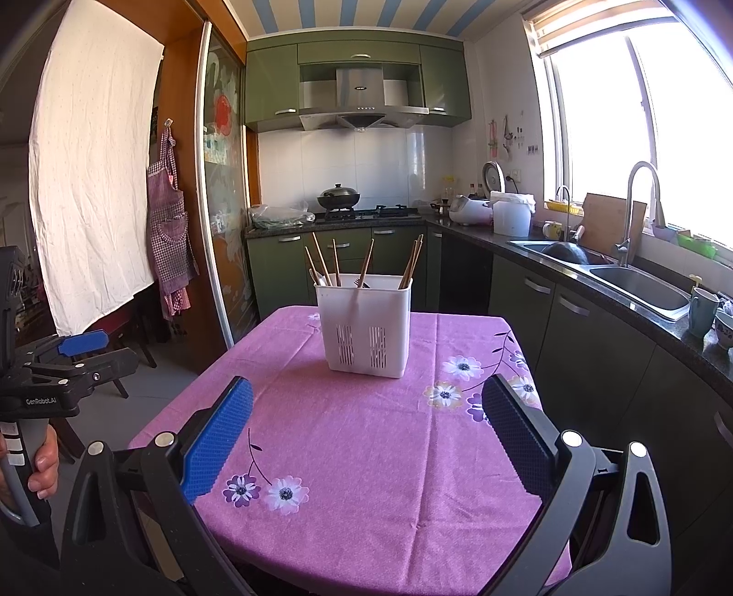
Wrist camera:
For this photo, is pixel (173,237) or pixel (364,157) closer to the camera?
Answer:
Pixel (173,237) is the nearer one.
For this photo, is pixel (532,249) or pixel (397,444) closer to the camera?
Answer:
Pixel (397,444) is the nearer one.
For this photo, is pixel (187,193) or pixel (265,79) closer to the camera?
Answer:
Pixel (187,193) is the nearer one.
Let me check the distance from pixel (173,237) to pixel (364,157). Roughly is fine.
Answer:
Around 168 centimetres.
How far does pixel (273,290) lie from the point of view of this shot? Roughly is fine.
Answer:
I'd say 199 centimetres.
